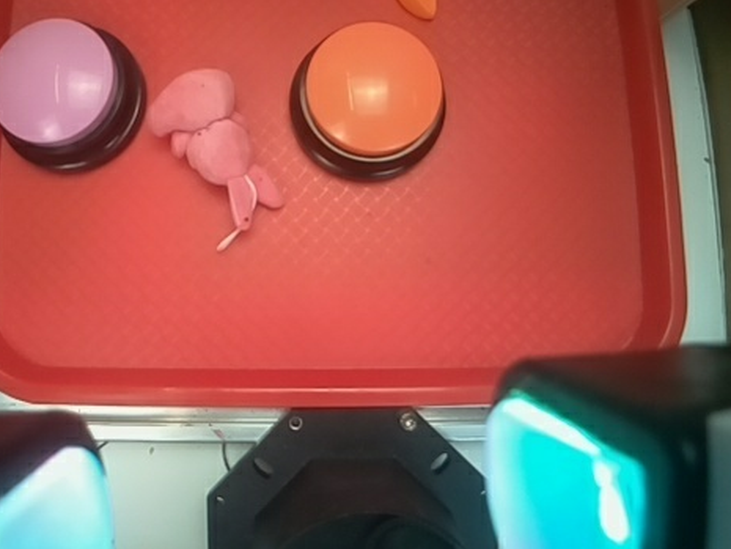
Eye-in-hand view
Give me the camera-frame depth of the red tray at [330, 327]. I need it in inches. 11.2 in.
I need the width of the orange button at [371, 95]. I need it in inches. 2.9 in.
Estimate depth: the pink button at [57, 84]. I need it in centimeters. 26.5 cm.
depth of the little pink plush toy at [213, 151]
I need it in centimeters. 26.3 cm.
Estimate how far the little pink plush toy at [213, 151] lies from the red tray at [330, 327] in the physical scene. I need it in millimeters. 113 mm.
